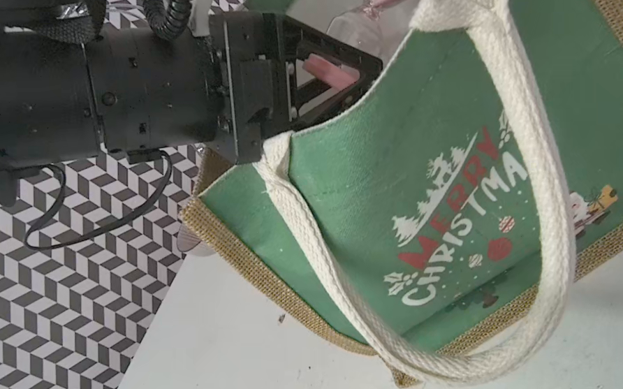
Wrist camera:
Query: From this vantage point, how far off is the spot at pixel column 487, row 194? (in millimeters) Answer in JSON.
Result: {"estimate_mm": 251}
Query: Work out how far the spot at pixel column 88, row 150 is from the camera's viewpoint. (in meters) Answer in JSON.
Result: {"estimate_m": 0.222}
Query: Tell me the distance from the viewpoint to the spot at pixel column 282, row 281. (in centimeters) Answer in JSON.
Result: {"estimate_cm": 28.2}
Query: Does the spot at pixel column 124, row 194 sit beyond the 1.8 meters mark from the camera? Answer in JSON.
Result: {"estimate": false}
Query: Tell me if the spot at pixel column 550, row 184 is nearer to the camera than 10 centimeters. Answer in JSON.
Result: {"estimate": false}
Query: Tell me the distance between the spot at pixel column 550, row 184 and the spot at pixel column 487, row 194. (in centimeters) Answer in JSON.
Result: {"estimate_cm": 6.9}
